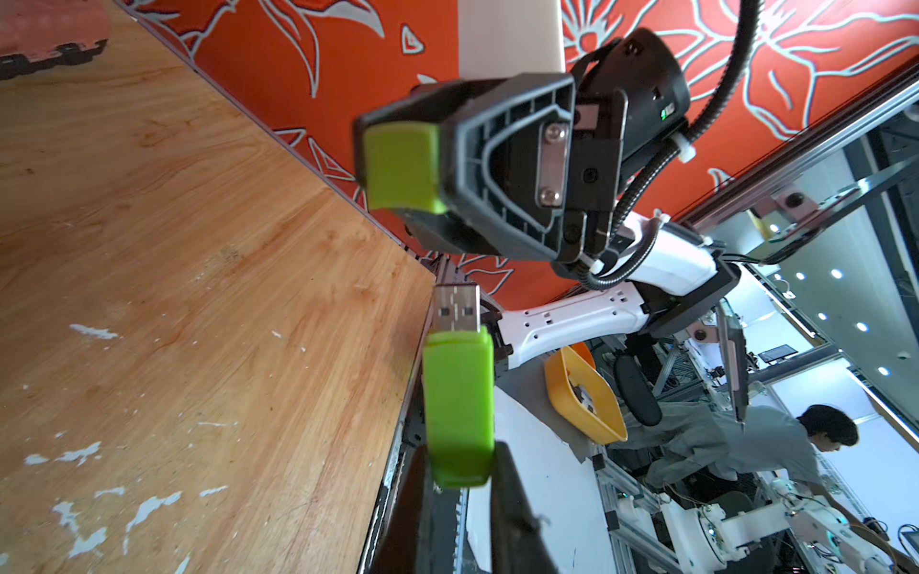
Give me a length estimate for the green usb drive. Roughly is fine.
approximately 5 centimeters
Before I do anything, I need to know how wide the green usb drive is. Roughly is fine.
approximately 2 centimeters
